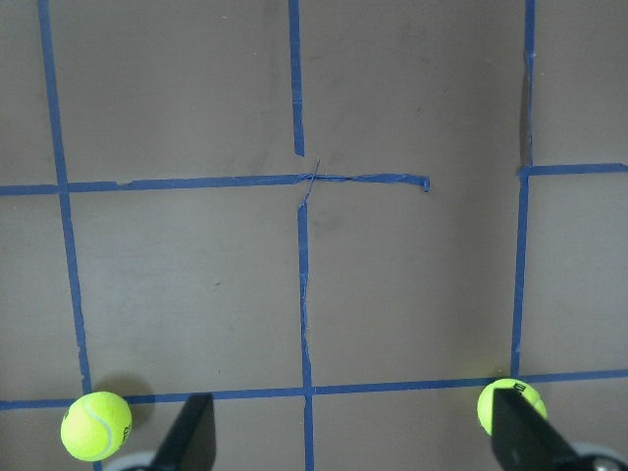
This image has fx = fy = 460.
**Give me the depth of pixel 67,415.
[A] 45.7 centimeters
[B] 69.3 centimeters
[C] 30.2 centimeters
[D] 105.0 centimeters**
A

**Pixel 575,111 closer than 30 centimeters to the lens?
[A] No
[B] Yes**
A

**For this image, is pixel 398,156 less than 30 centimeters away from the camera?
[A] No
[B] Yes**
A

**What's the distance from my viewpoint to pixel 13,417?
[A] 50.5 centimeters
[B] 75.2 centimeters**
A

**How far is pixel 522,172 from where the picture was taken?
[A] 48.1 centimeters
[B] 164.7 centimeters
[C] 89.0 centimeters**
A

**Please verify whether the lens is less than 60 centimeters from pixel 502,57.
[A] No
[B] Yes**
B

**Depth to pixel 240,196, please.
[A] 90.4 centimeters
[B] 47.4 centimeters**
B

